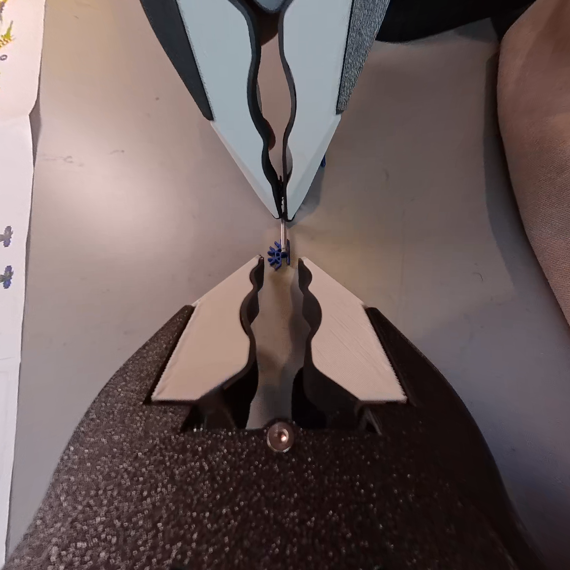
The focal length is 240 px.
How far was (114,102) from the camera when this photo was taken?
195 millimetres

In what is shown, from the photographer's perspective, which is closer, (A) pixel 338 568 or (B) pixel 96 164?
(A) pixel 338 568

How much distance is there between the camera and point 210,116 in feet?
0.372

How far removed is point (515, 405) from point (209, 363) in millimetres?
176

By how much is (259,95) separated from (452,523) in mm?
214

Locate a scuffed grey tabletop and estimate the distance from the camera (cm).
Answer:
(123,215), 17.3 cm

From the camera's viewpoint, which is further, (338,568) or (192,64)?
(192,64)

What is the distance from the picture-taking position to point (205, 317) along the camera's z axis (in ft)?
0.294

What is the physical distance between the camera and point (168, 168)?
0.181 metres

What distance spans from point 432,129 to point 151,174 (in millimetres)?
215

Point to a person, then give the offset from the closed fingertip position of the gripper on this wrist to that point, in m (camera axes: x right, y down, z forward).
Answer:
(539, 154), offset (0.151, -0.063, -0.011)

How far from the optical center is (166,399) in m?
0.063

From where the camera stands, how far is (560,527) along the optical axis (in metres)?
0.125

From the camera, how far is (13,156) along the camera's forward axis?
18.5 cm

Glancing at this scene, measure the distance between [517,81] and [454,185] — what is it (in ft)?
0.255

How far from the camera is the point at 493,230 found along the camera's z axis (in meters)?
0.163

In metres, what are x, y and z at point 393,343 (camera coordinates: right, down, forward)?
(0.036, 0.019, 0.080)

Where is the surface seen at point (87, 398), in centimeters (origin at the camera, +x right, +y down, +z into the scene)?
(-12.1, 7.0, 14.6)

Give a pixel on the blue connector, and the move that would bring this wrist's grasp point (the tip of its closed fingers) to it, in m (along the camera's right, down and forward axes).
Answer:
(277,254), offset (-0.005, -0.006, 0.007)

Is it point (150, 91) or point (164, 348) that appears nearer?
point (164, 348)

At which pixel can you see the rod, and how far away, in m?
[283, 234], 0.162 m
